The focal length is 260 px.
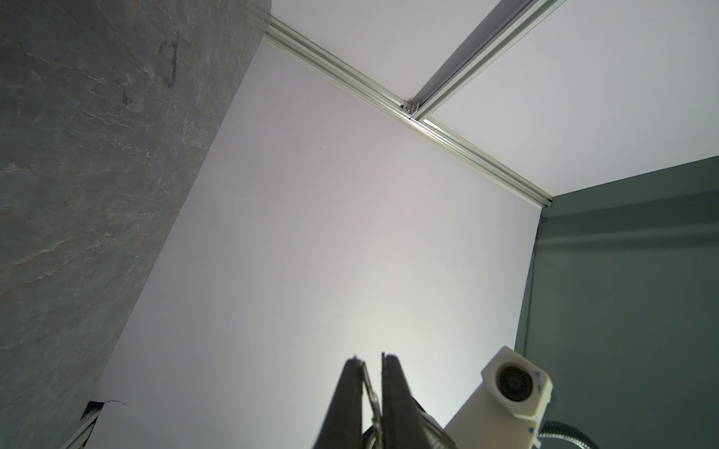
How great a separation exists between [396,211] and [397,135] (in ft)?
0.623

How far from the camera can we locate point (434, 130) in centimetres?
71.5

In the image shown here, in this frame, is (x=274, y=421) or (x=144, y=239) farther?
(x=274, y=421)

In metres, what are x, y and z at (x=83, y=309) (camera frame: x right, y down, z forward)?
(-0.273, 0.079, 0.270)

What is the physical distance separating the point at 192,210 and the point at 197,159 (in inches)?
4.30

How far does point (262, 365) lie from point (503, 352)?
19.10 inches

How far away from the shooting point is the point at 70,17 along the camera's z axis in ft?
0.480

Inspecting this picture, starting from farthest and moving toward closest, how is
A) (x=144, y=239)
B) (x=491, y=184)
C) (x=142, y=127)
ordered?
1. (x=491, y=184)
2. (x=144, y=239)
3. (x=142, y=127)

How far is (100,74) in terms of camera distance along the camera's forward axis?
180mm

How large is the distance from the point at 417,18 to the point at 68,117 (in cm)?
52.1

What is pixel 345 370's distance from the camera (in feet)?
0.283

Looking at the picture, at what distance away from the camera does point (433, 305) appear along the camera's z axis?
0.690m

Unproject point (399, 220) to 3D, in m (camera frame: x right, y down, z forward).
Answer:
(0.105, -0.011, 0.675)

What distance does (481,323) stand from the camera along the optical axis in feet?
2.436

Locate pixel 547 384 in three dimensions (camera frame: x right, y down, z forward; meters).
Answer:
(0.116, 0.092, 0.160)

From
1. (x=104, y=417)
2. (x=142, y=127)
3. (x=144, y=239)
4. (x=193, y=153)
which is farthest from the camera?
(x=104, y=417)

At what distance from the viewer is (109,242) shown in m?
0.271

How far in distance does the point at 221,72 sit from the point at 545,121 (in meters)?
0.661

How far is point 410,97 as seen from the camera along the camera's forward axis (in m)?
0.669

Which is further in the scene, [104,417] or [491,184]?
[491,184]

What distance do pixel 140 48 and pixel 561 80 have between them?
0.641 metres

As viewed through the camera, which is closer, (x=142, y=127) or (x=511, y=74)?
(x=142, y=127)

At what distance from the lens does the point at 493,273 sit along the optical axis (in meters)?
0.778
